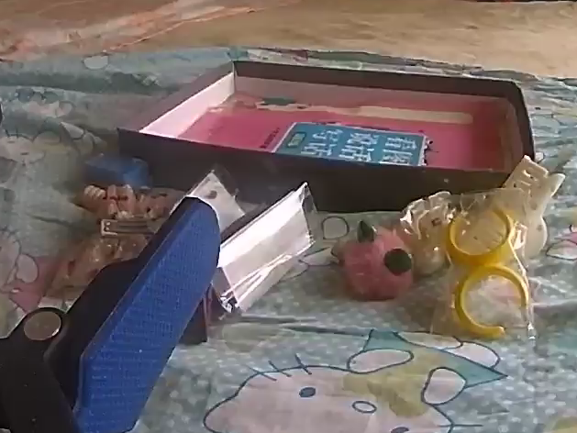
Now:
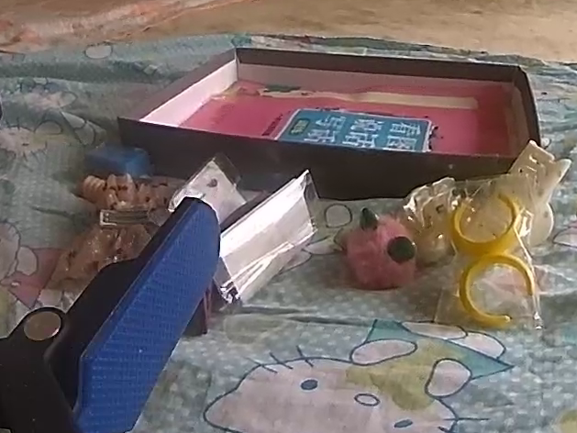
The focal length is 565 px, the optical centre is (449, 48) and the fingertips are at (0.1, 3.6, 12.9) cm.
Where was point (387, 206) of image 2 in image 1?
[384, 219]
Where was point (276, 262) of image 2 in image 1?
[274, 273]
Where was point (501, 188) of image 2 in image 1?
[495, 202]
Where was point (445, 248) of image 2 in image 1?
[440, 260]
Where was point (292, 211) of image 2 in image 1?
[290, 223]
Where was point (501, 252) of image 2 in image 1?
[495, 264]
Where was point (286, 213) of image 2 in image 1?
[284, 225]
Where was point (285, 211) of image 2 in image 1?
[283, 223]
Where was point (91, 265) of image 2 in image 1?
[91, 272]
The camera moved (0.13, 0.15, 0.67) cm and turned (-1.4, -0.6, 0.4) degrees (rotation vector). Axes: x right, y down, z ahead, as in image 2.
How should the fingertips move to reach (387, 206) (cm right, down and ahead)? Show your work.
Same point in image 1: (384, 219)
Lens distortion: small
Corrected for the turn = (384, 219) rotated by (1.4, 0.6, -0.4) degrees = (392, 204)
Parallax in x = 392 - 387 = 5 px, too small to triangulate
Depth ≈ 33.6 cm
Right of the camera ≈ -3.8 cm
Down from the camera ≈ 9.7 cm
From the fingertips = (right, down, depth) - fingertips = (-3.8, 9.7, 33.6) - (0.1, 3.6, 12.9) = (-3.9, 6.1, 20.7) cm
Between the fingers? no
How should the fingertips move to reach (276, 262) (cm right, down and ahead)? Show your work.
Same point in image 1: (274, 273)
Lens distortion: too large to triangulate
Depth ≈ 27.4 cm
Right of the camera ≈ -9.2 cm
Down from the camera ≈ 11.3 cm
From the fingertips = (right, down, depth) - fingertips = (-9.2, 11.3, 27.4) - (0.1, 3.6, 12.9) = (-9.3, 7.7, 14.5) cm
Between the fingers? no
